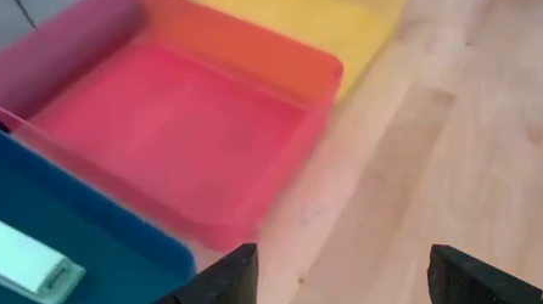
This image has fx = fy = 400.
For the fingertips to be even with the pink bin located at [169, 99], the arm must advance 30.1 centimetres.
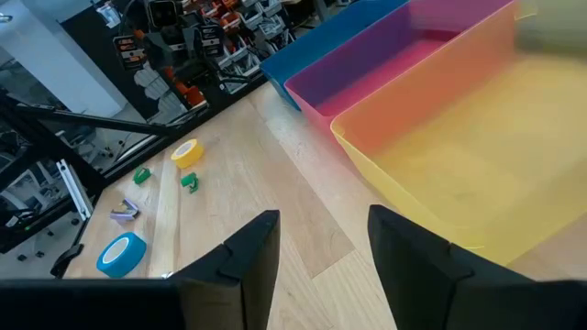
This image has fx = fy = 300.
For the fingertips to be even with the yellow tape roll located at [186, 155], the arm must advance 32.0 centimetres.
